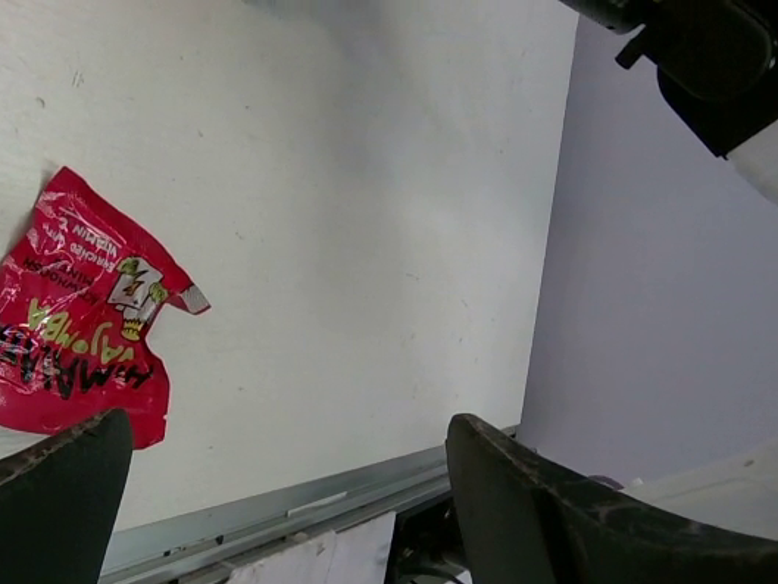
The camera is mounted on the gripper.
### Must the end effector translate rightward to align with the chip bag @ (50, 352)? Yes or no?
No.

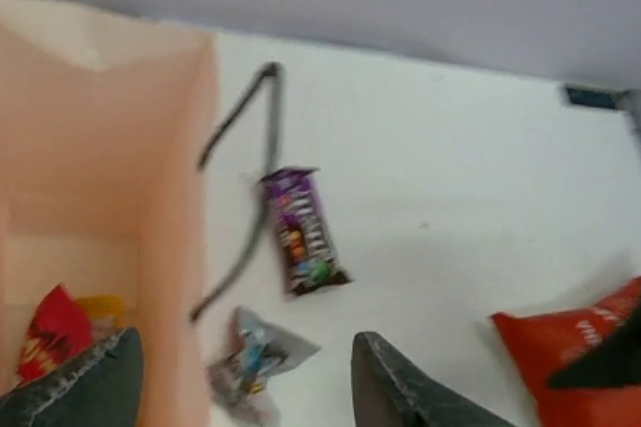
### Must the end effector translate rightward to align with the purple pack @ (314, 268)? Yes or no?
Yes.

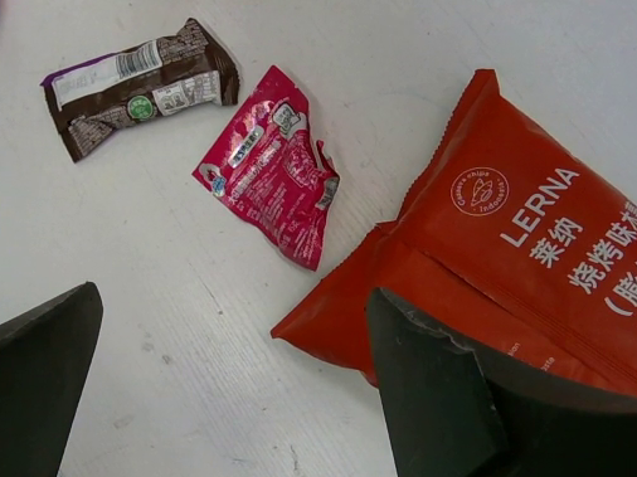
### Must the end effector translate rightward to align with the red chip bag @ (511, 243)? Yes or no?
Yes.

